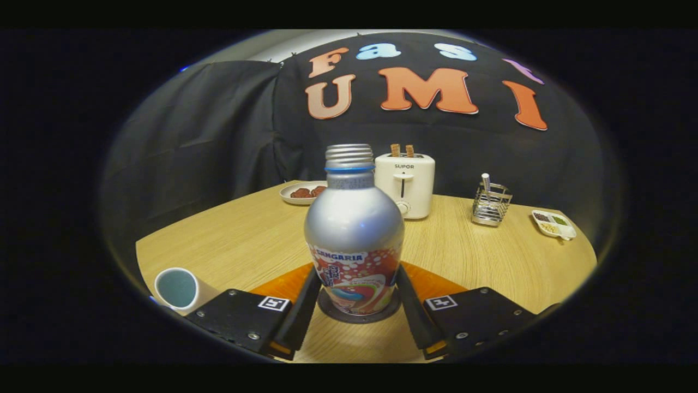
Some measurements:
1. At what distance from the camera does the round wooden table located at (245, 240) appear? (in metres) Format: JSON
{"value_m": 0.332}
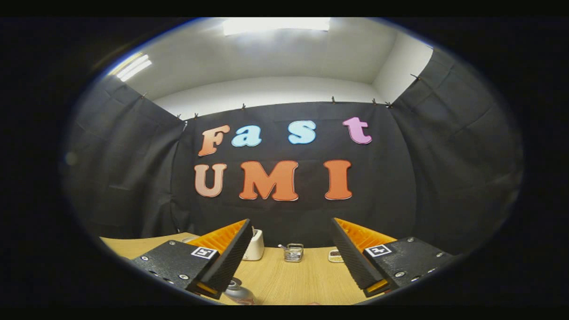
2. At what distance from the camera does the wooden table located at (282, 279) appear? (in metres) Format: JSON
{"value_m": 0.430}
